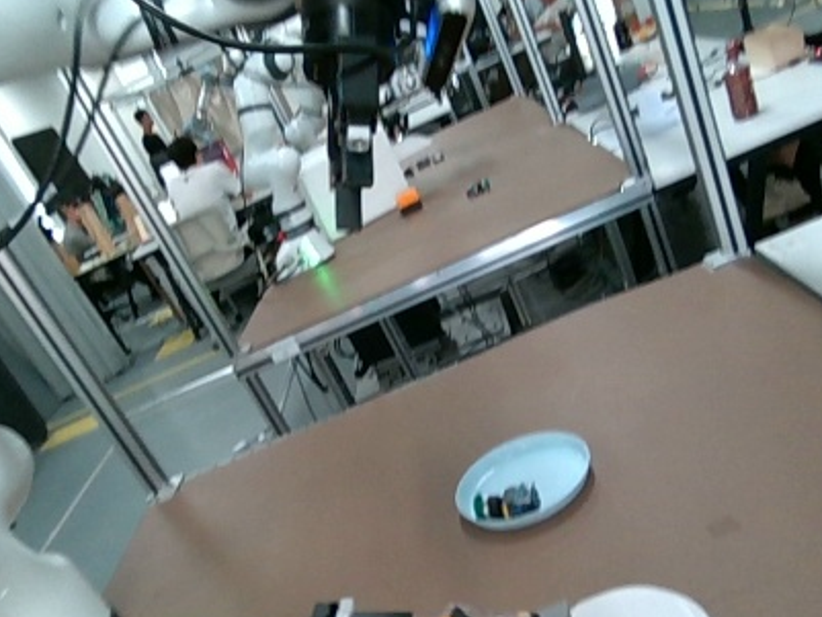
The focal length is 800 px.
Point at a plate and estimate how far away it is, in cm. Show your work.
Pixel: (552, 460)
Opposite edges: (455, 504), (590, 459)
Size in pixels = sqrt((590 - 455)^2 + (504 - 459)^2) = 142 px
Physical size: about 18.4 cm
Distance = focal length * physical size / size in pixels = 800 * 18.4 / 142 = 103.7 cm
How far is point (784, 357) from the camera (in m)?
1.062
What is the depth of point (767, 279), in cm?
127.5
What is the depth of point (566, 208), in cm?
210.9
